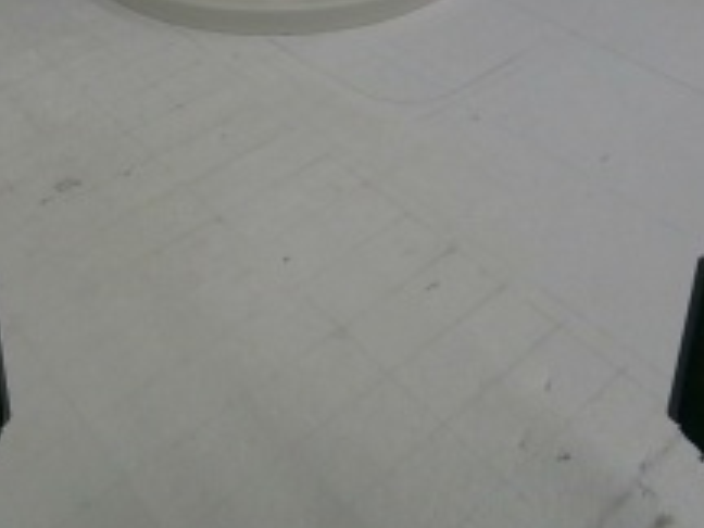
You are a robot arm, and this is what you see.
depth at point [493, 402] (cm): 18.9
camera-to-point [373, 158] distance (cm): 25.1
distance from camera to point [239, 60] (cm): 28.9
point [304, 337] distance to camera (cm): 19.8
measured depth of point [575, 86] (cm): 28.4
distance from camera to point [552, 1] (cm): 32.8
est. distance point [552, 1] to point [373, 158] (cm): 13.8
